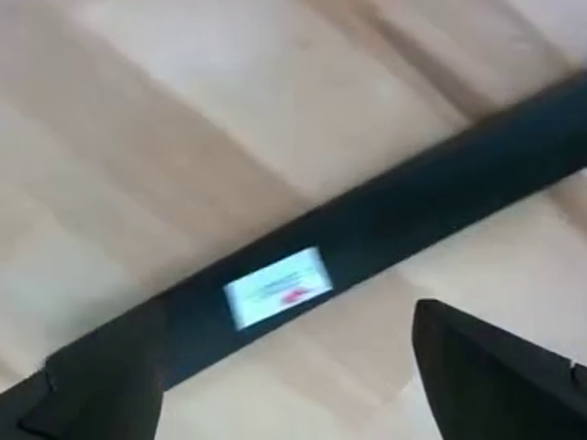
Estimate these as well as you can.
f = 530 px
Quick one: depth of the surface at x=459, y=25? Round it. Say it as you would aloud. Twelve centimetres.
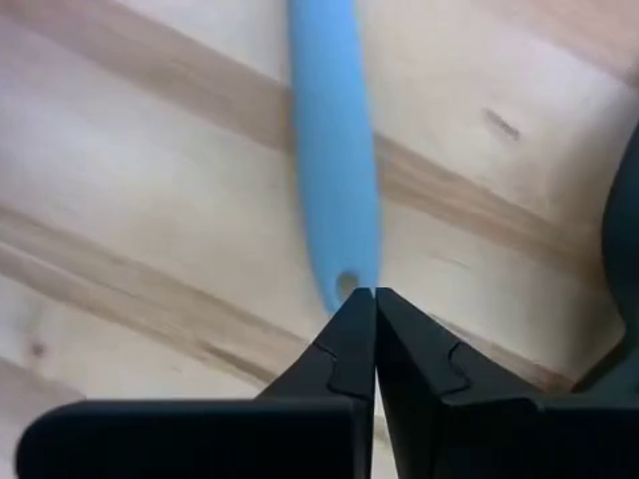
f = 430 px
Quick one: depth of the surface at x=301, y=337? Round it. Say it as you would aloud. Fifteen centimetres.
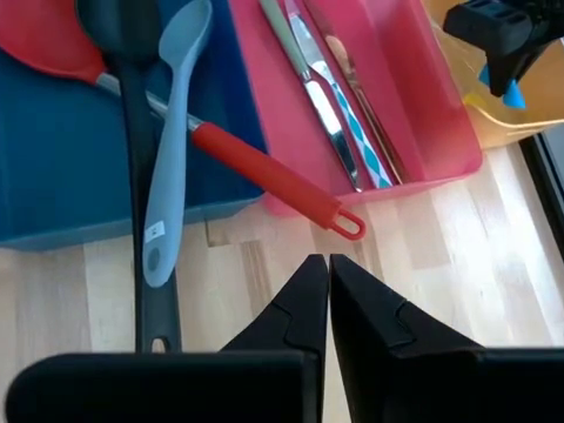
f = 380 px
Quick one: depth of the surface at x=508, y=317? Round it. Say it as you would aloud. Thirty-five centimetres.
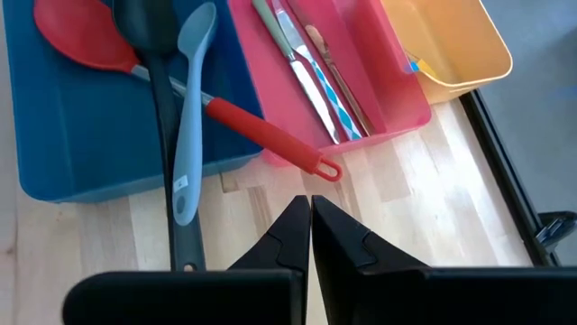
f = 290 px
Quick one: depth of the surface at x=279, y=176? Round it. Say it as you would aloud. Thirty-two centimetres.
